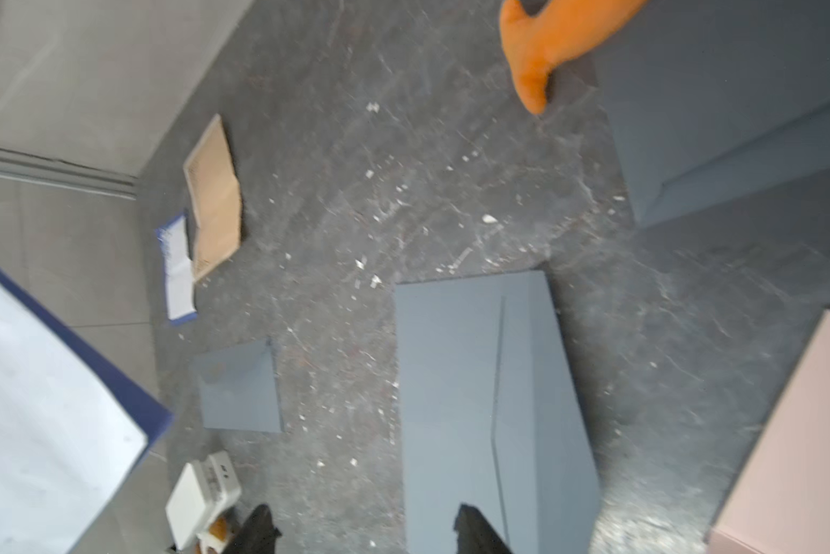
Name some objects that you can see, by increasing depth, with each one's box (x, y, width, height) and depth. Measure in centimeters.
1. white plastic object: [166, 451, 75, 99]; 48.0 cm
2. gray box: [192, 338, 91, 94]; 49.3 cm
3. brown cardboard box: [183, 116, 59, 165]; 50.7 cm

